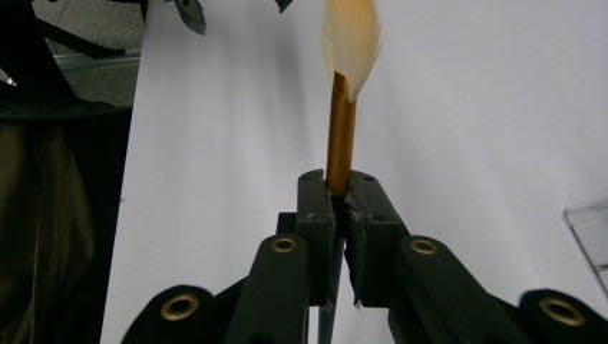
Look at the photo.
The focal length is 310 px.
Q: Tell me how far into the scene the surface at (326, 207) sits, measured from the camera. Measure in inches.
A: 3.3 in
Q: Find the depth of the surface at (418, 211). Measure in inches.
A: 9.1 in
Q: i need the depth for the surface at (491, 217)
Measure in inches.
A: 9.0 in
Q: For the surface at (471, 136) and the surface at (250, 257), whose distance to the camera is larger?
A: the surface at (471, 136)
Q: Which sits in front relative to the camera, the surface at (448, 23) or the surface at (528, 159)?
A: the surface at (528, 159)
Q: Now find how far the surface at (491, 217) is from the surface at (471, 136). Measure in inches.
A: 2.8 in
